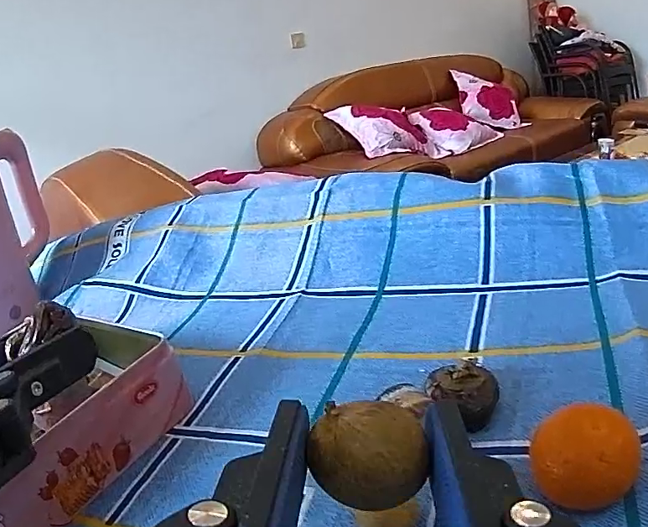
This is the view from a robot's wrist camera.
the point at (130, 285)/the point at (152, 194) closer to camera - the point at (130, 285)
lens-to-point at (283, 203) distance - 0.479 meters
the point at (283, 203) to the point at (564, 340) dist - 0.289 meters
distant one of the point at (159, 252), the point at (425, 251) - the point at (159, 252)
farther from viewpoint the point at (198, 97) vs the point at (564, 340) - the point at (198, 97)
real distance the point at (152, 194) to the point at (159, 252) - 0.827 meters
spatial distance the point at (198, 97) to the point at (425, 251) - 2.332 meters
